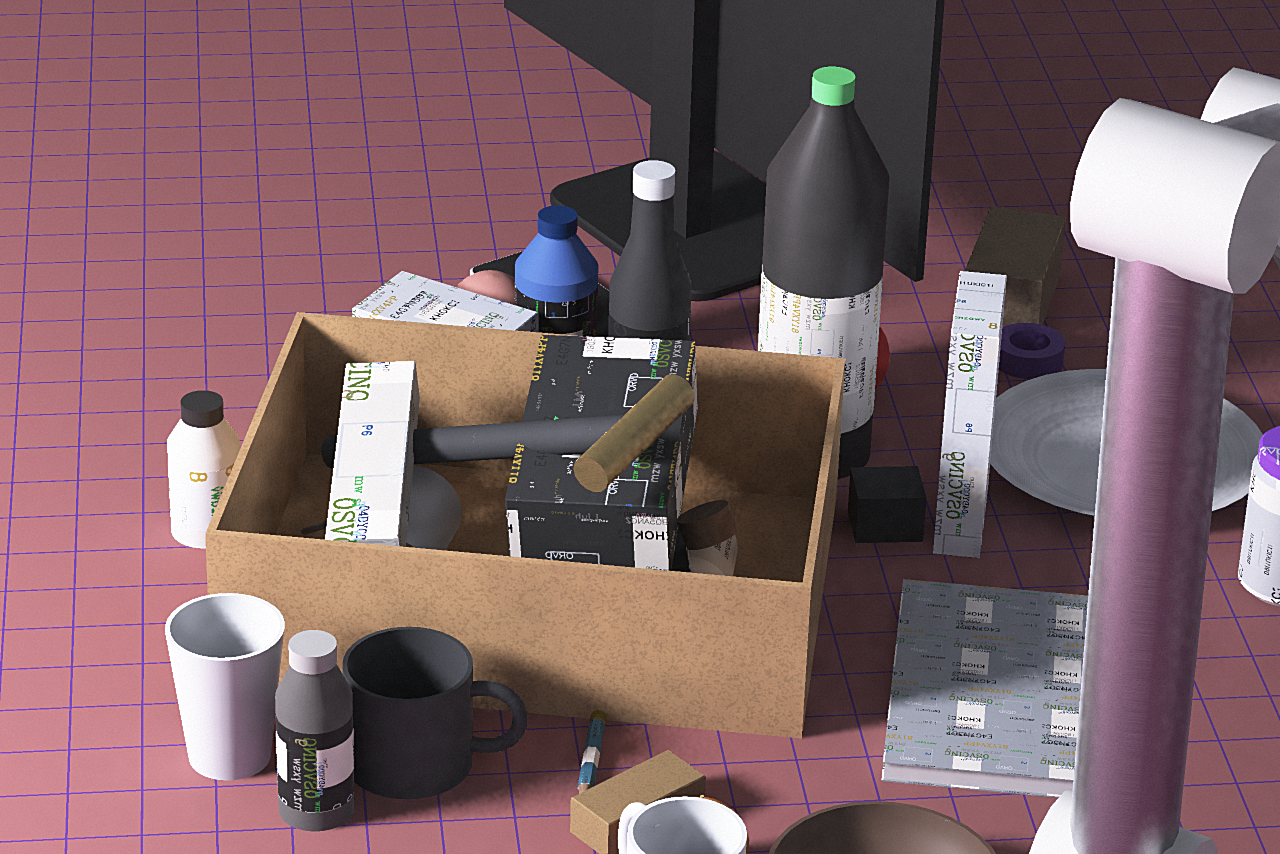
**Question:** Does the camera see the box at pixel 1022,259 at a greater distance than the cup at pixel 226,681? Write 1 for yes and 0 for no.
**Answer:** 1

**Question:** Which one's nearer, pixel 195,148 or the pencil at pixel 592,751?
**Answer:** the pencil at pixel 592,751

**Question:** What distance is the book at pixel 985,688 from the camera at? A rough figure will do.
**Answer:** 8 feet

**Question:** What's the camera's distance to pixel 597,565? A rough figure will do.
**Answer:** 8 feet

